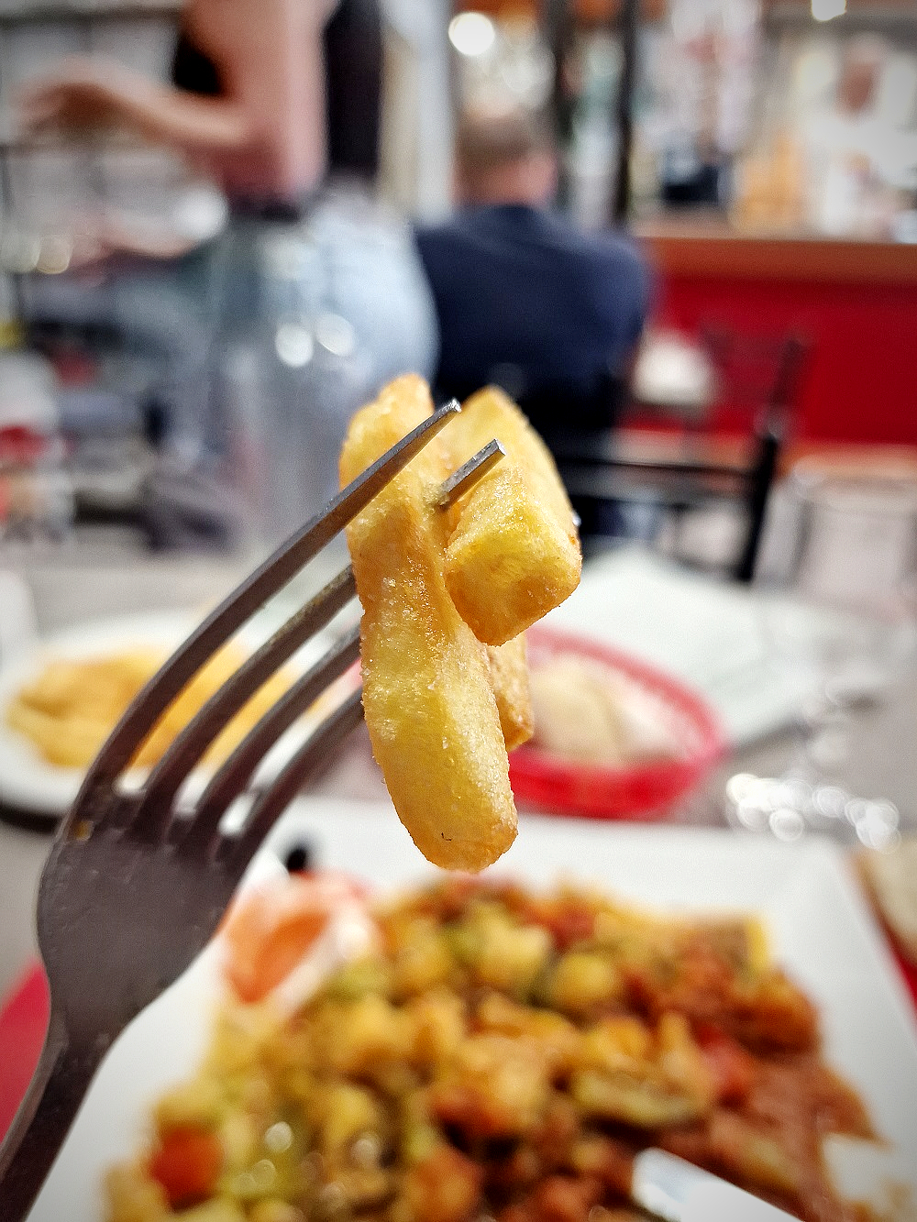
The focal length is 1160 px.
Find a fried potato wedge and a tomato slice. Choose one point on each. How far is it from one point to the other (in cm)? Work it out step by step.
Fried potato wedge: at (425, 652), depth ≈ 14.5 cm
Tomato slice: at (281, 928), depth ≈ 26.2 cm
Difference in the image plane ≈ 7.5 cm
Depth difference = 26.2 - 14.5 = 11.7 cm
Distance = √(difference in the image plane² + depth difference²) = √(7.5² + 11.7²) = 13.9 cm
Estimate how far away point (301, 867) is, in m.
0.28
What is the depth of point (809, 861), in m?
0.28
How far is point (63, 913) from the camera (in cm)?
16.6
